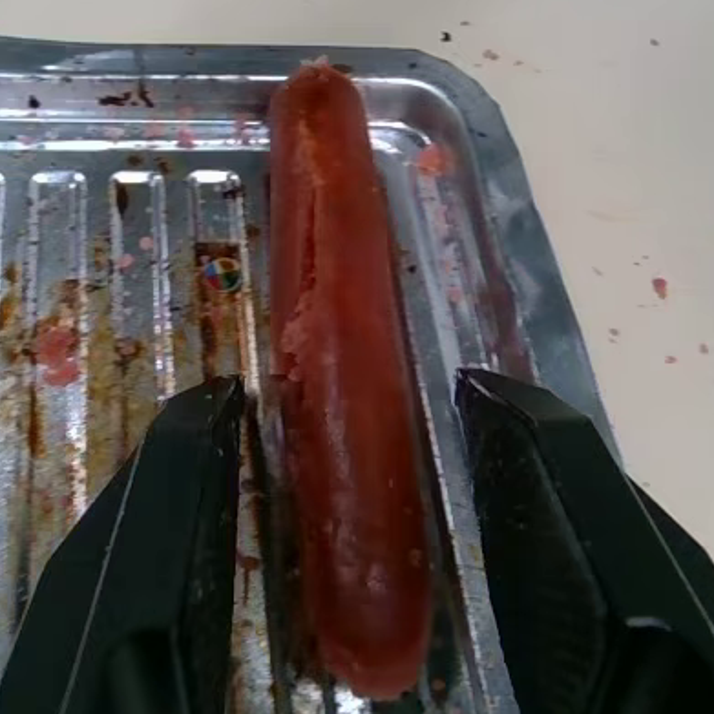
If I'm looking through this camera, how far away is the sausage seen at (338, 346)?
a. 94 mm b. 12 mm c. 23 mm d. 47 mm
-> a
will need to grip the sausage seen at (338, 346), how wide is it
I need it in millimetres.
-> 18 mm
